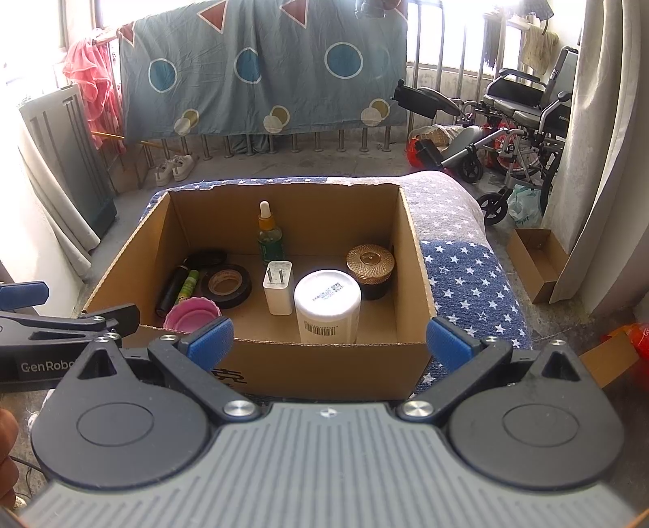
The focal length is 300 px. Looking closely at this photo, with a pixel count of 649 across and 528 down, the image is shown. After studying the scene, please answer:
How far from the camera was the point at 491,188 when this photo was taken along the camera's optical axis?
1563 millimetres

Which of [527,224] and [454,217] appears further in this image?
[527,224]

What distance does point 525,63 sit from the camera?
1413 millimetres

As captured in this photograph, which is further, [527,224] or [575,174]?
[527,224]

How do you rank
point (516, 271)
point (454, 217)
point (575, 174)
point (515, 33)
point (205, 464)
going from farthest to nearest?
point (515, 33) → point (516, 271) → point (575, 174) → point (454, 217) → point (205, 464)

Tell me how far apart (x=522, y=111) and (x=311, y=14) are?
4.055ft

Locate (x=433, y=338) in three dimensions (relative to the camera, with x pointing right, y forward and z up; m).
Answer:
(0.042, 0.116, -0.036)

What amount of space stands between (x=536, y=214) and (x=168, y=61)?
7.321 ft

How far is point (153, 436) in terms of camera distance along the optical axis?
4.2 centimetres

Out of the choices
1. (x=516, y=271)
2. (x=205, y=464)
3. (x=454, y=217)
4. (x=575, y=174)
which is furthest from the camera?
(x=516, y=271)

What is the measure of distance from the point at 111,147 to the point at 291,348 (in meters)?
2.324

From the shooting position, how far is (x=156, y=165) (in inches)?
74.17

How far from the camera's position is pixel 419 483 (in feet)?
0.119

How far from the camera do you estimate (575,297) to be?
0.950 metres

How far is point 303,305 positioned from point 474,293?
248 mm

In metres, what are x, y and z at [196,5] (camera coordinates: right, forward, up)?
(-0.780, 1.237, 1.449)

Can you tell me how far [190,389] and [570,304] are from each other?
1356 millimetres

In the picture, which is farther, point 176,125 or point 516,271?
point 176,125

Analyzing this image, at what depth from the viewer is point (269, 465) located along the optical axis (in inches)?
1.61

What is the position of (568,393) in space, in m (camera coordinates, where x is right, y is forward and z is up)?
(0.056, 0.049, -0.034)

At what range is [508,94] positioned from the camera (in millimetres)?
1306

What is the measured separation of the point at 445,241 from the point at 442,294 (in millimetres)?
109

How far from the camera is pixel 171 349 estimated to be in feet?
0.255
